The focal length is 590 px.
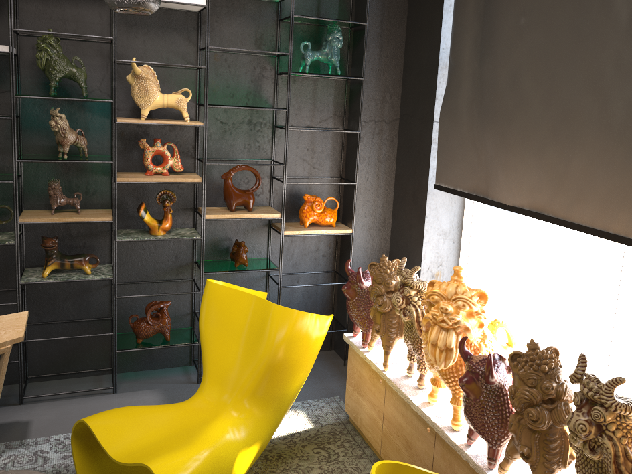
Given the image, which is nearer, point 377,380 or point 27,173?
point 377,380

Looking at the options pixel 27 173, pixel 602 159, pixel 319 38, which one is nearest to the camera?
pixel 602 159

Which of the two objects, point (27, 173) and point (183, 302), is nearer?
point (27, 173)

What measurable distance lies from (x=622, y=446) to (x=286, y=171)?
8.09 ft

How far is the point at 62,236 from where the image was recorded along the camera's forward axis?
11.7ft

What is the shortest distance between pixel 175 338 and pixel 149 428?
1.21m

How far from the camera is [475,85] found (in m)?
3.17

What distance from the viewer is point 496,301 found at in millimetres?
4588

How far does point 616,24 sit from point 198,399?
2.41m

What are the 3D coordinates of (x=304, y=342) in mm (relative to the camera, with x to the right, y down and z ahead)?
(-49, 469, 2684)

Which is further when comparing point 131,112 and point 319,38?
point 319,38

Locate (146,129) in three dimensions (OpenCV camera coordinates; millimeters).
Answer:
(-1030, -653, 3575)

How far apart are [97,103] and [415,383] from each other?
2367 millimetres

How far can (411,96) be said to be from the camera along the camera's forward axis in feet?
12.4

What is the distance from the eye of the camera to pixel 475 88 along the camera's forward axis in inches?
125

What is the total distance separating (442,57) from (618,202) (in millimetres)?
1546

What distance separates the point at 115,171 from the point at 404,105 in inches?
73.6

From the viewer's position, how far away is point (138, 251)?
3.73 metres

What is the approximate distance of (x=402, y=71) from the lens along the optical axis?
3872 millimetres

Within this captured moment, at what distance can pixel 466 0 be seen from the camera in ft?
10.4

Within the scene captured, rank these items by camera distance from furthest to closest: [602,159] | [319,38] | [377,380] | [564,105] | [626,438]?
[319,38] > [377,380] > [564,105] > [602,159] > [626,438]

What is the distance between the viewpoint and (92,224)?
360 centimetres

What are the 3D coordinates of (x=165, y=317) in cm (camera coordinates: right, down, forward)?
(-92, 49, 369)
